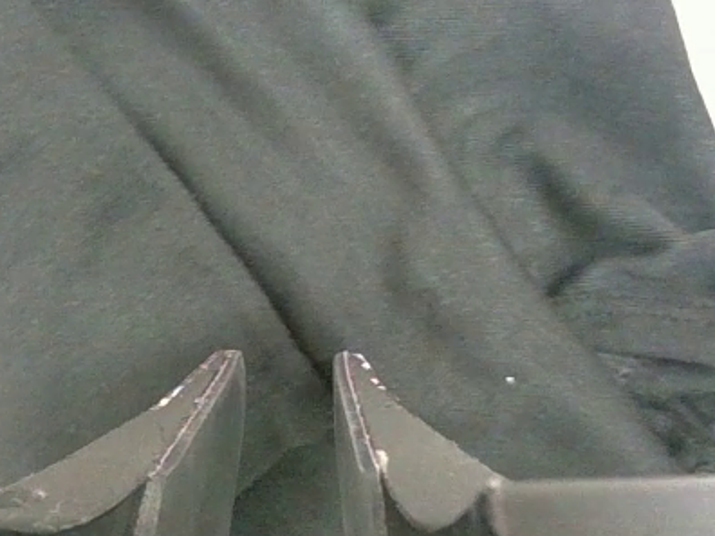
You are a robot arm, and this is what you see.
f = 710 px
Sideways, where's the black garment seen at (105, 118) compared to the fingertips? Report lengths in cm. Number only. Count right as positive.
-3.9

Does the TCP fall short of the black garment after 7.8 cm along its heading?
no

